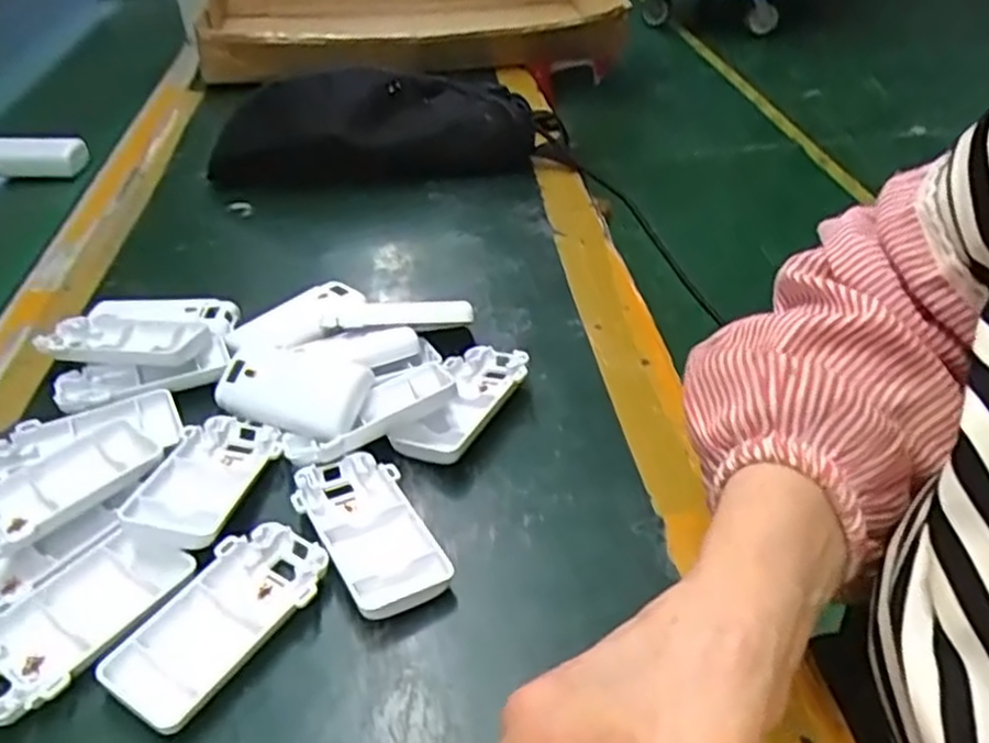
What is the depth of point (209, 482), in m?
0.383
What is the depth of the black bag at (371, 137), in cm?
68.6
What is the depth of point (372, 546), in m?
0.364
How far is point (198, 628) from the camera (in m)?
0.325
